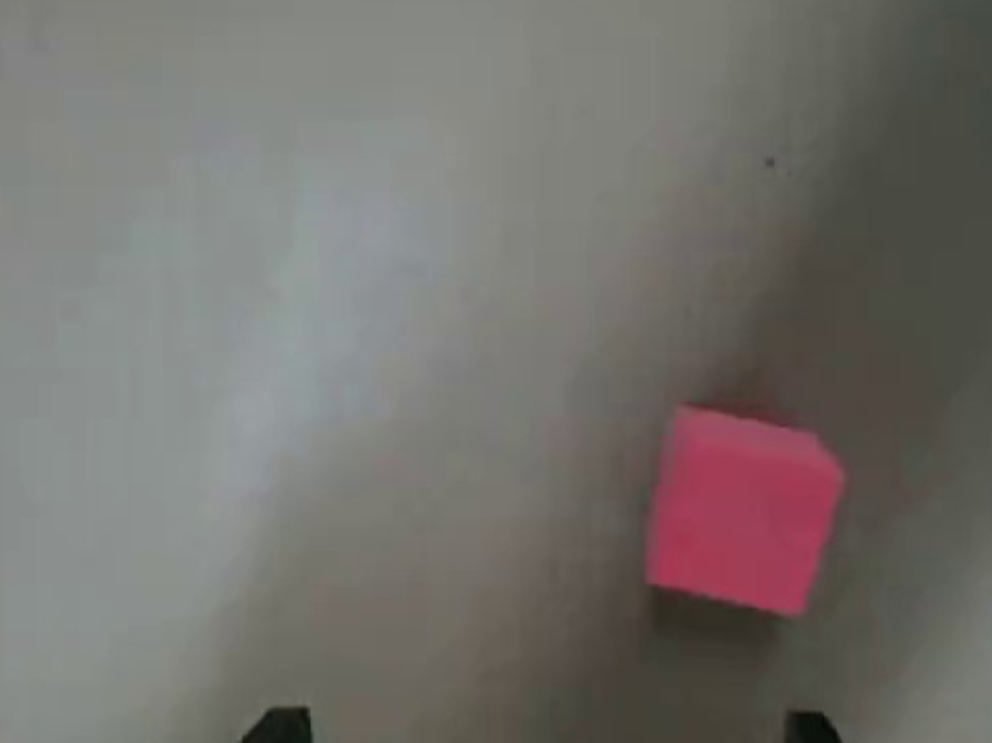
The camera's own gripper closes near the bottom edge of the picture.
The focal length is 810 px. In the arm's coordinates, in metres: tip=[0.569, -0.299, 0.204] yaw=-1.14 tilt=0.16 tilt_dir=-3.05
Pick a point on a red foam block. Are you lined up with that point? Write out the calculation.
Red foam block: pixel (746, 491)
Spot straight below the gripper: (607, 459)
Offset right in the picture ≈ 0.053 m
Offset up in the picture ≈ 0.002 m
Picture right, in the arm's axes = (cos(yaw), sin(yaw)) = (cos(-1.14), sin(-1.14)) = (0.418, -0.909)
Picture up, in the arm's axes = (-sin(yaw), cos(yaw)) = (0.909, 0.418)
Move = offset right × picture right + offset up × picture up = 0.053 × (0.418, -0.909) + 0.002 × (0.909, 0.418) = (0.024, -0.047) m
Target = tip + move = (0.569, -0.299) + (0.024, -0.047) = (0.593, -0.346) m
Length of the move = √(0.024² + (-0.047)²) = 0.053 m
Lined up (within 0.02 m)? 0.053 ≥ 0.02, so no
